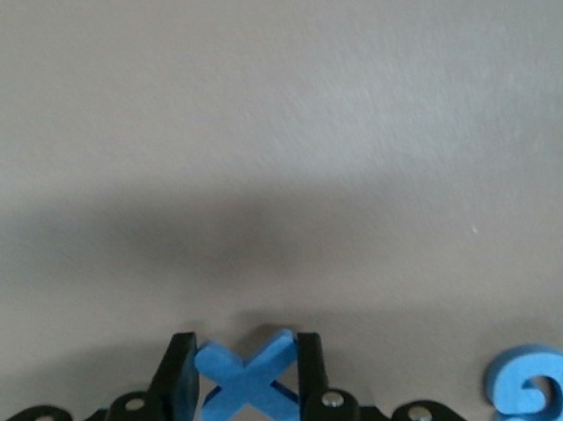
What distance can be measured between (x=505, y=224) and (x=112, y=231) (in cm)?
12.9

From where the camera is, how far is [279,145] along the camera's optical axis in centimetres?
16.3

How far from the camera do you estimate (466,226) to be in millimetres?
163

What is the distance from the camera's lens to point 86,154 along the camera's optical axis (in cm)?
16.5

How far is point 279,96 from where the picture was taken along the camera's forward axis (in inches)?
6.35

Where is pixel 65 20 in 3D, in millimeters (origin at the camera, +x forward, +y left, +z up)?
(161, 72, 63)

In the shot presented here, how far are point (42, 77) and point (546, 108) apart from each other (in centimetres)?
16.5

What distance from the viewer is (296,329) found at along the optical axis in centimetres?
16.8

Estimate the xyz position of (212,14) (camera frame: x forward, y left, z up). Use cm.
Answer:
(15.9, 2.3, 6.4)

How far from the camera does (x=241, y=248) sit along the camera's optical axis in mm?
166

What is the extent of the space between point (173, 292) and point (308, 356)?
2.03 inches

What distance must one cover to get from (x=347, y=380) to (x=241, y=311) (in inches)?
1.63

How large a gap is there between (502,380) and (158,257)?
0.12 metres

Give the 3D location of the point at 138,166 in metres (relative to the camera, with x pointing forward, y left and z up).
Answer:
(0.165, 0.047, 0.015)

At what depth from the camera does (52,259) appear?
0.17 metres

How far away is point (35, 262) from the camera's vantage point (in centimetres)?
16.9

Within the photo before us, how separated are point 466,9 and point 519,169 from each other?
54 mm

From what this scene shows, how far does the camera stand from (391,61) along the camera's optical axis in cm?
15.9
